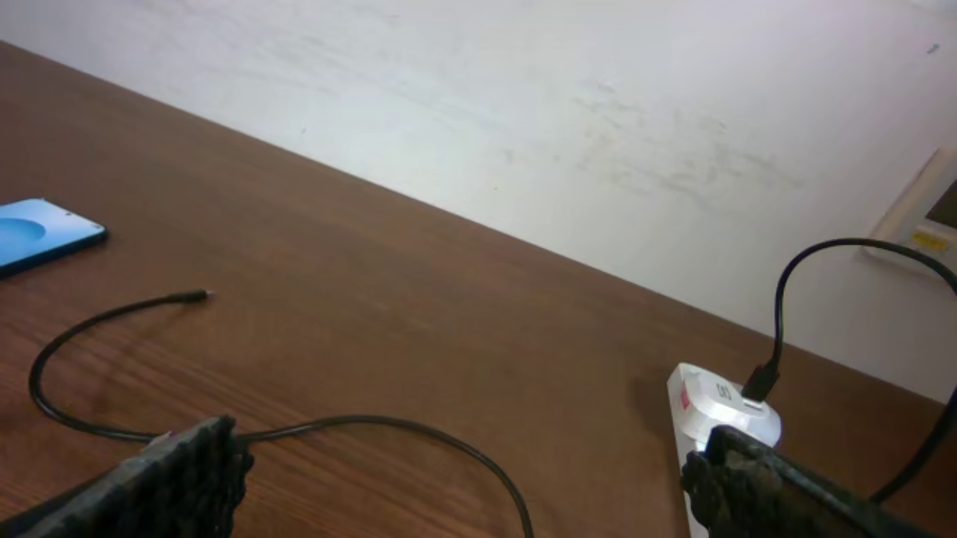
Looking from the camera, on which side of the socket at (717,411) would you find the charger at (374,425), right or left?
left
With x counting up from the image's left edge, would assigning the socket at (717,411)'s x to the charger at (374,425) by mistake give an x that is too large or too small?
too large
